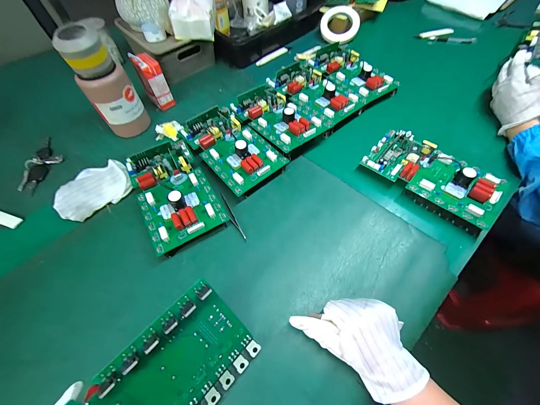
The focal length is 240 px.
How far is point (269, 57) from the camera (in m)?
0.722
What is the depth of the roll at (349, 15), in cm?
73.4
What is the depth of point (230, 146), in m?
0.473
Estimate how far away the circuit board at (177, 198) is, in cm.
44.2
